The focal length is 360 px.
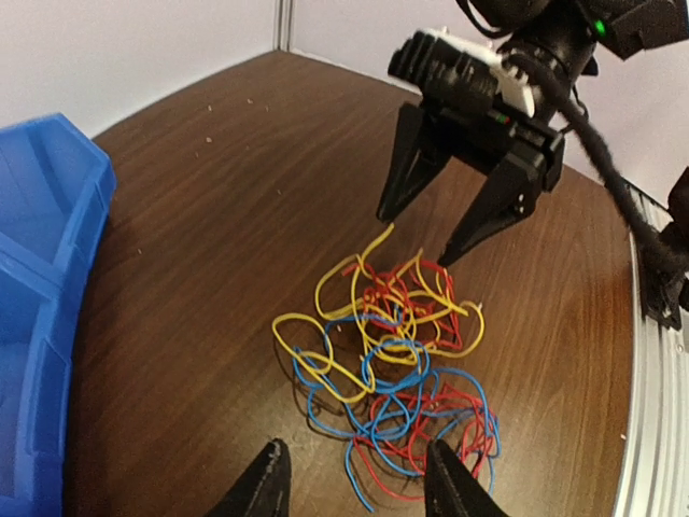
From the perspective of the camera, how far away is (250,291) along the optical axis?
28.0 centimetres

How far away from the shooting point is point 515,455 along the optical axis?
22.4 cm

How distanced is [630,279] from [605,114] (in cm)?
29.2

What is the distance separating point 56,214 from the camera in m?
0.292

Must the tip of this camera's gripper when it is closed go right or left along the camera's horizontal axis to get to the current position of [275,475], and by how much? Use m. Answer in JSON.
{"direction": "left", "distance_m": 0.021}

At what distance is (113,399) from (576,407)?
1.185 feet

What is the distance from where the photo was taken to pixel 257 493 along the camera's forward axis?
2.57 inches

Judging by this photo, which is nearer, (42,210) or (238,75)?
(42,210)

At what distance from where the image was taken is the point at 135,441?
0.193 metres

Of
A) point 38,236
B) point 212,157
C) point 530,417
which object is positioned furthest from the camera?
point 212,157

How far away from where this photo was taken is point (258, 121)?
0.439m

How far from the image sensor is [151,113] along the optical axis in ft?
1.410

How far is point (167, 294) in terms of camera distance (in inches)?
10.46

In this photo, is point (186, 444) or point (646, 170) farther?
point (646, 170)

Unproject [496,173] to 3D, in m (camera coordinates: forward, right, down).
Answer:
(0.182, 0.078, -0.052)

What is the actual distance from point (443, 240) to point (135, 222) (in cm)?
30.2

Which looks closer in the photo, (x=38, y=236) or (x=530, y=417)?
(x=530, y=417)

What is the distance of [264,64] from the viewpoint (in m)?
0.568

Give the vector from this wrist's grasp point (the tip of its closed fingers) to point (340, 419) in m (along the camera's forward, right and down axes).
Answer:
(0.136, -0.010, 0.047)

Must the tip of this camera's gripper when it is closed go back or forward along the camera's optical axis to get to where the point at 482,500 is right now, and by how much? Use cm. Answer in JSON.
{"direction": "back", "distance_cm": 3.3}

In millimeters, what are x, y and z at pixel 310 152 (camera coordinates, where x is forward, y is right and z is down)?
(407, -50, -137)

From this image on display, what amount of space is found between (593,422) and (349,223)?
0.289m

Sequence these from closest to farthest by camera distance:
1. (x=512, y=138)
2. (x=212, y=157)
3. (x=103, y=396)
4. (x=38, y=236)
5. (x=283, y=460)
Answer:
(x=283, y=460)
(x=512, y=138)
(x=103, y=396)
(x=38, y=236)
(x=212, y=157)

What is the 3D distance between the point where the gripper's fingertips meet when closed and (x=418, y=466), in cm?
14.9

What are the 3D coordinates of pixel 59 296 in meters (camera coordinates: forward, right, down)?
(0.190, -0.199, 0.018)

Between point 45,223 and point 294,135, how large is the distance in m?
0.311

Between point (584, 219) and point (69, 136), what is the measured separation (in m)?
0.593
